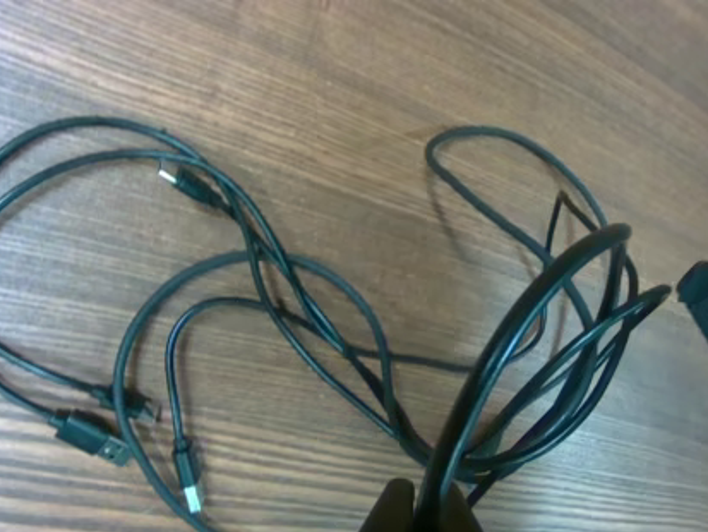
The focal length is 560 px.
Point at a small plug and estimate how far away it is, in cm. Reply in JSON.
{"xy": [189, 471], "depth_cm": 24.0}
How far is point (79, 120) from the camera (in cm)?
22.5
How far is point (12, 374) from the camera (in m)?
0.217
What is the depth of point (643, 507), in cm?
38.0
